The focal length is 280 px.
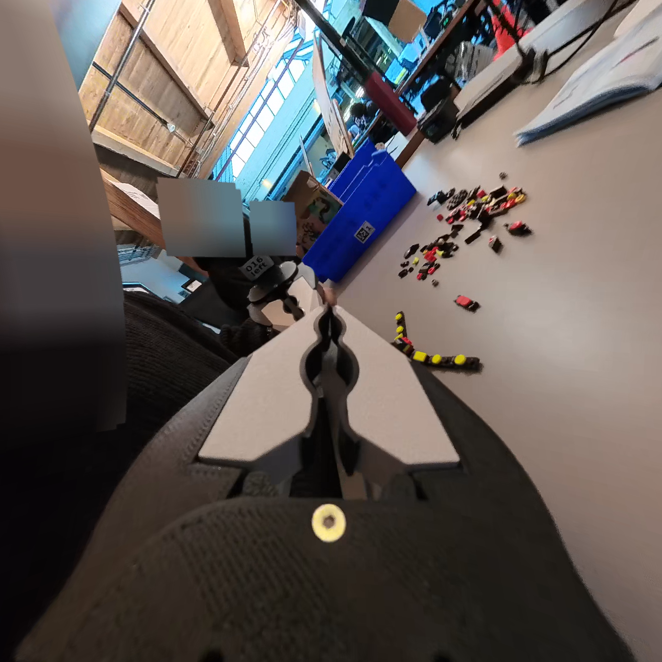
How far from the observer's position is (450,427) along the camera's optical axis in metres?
0.07

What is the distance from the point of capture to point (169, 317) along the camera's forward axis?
1.205 ft

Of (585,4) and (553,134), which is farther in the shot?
(585,4)

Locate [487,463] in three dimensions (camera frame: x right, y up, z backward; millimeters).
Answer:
(36, -30, -64)

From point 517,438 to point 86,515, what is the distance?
10.90 inches

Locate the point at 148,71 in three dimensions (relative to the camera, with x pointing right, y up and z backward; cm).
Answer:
(-242.0, 343.8, -367.5)

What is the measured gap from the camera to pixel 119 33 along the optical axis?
116.42 inches

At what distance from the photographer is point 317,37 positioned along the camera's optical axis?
1.11 meters

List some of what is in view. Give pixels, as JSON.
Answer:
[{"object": "windows", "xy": [265, 114]}]

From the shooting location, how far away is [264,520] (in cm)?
5.0

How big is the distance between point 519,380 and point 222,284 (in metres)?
1.24

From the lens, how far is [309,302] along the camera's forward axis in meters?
0.28

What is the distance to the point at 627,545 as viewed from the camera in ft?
0.34

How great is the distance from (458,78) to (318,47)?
2.60 meters

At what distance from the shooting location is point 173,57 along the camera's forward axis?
3918 mm

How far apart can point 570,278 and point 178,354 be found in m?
0.36

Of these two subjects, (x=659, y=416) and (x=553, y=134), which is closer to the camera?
(x=659, y=416)

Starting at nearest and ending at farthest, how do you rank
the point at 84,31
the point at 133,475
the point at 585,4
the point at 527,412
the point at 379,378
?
the point at 133,475 → the point at 379,378 → the point at 527,412 → the point at 585,4 → the point at 84,31
